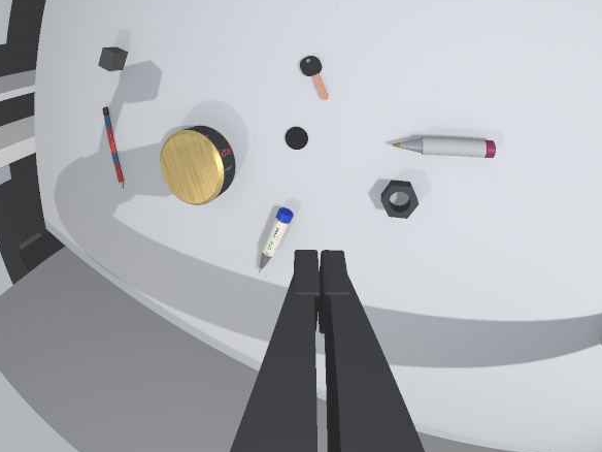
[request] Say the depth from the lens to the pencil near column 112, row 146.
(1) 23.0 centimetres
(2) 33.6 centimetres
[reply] 2
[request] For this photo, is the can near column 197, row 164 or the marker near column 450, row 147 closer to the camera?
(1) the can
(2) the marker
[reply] 2
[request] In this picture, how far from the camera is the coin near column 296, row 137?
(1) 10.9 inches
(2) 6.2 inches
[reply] 1
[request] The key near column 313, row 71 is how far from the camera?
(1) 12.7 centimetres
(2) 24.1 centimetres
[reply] 2
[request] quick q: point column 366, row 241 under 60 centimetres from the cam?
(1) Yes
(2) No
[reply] 1
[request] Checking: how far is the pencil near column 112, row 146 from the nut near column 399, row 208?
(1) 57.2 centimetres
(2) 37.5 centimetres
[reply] 2
